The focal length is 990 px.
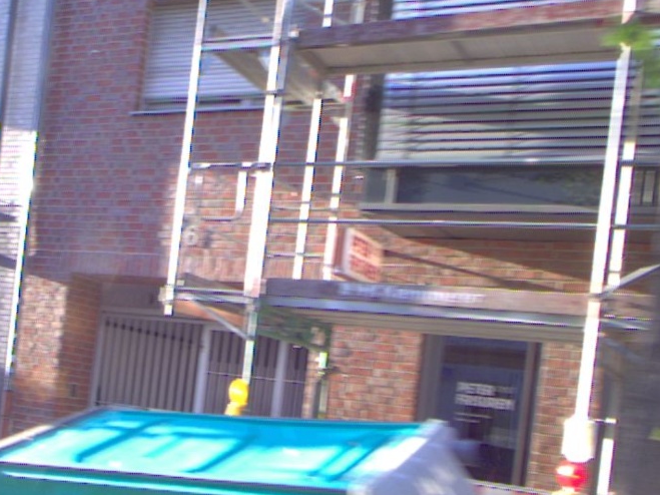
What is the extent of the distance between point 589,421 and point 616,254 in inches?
55.1

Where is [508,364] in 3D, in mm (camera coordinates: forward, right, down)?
(15272, 2666, 1713)

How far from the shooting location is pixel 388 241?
9744mm

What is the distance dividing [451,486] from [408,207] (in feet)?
15.2

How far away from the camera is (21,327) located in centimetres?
1134

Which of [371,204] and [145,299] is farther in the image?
[145,299]

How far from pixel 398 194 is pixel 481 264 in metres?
1.18

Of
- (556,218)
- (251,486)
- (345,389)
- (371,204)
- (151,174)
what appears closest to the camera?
(251,486)

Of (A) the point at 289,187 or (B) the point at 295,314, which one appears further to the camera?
(A) the point at 289,187

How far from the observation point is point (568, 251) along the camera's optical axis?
9.09 metres

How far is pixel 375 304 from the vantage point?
7604mm

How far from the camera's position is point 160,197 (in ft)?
35.8

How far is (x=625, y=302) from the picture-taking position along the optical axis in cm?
877

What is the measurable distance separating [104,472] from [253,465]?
670mm

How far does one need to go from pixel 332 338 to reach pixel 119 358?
13.3 feet

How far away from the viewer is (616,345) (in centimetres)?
766

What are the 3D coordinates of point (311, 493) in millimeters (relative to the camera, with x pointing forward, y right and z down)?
(3732, -68, 907)

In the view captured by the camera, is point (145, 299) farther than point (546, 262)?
Yes

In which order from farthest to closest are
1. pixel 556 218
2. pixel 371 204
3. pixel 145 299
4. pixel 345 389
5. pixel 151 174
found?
1. pixel 145 299
2. pixel 151 174
3. pixel 345 389
4. pixel 371 204
5. pixel 556 218

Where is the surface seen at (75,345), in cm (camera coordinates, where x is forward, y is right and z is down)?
(1131, -298, 107)

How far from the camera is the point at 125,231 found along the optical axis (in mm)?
10980

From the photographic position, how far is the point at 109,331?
472 inches

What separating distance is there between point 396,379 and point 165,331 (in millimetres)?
4796
